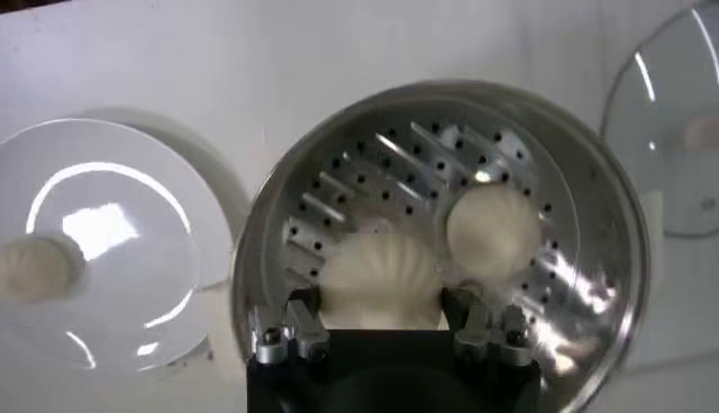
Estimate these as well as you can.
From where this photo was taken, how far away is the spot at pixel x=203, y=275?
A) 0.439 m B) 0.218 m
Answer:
A
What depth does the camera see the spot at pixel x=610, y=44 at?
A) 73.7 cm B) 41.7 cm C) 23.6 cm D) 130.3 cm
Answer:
B
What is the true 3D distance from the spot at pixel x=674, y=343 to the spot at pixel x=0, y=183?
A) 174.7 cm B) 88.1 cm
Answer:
B
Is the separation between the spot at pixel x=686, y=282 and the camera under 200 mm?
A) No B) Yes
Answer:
A
